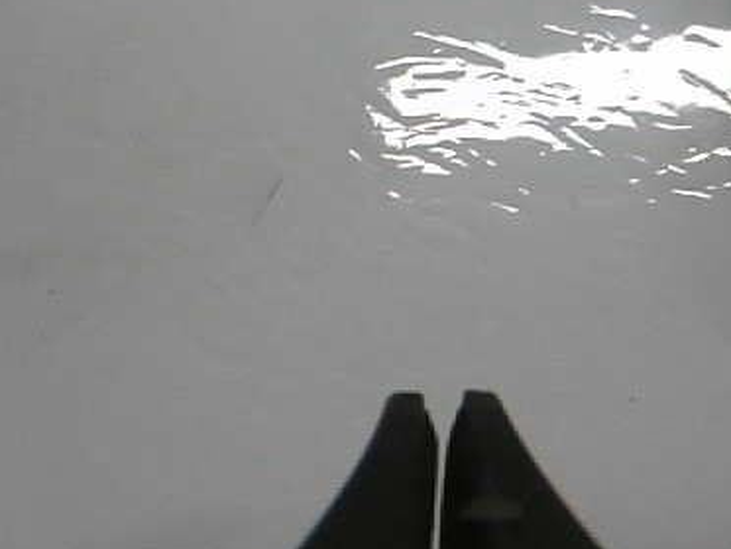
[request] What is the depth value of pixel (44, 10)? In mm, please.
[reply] 324 millimetres
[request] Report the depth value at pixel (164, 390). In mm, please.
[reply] 290 millimetres
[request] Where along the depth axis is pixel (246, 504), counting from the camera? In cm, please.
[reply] 28.3 centimetres
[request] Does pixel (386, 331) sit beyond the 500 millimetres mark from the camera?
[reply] nope
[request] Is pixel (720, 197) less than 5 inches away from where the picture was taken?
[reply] nope
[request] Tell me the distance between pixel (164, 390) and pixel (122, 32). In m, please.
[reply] 0.119 metres
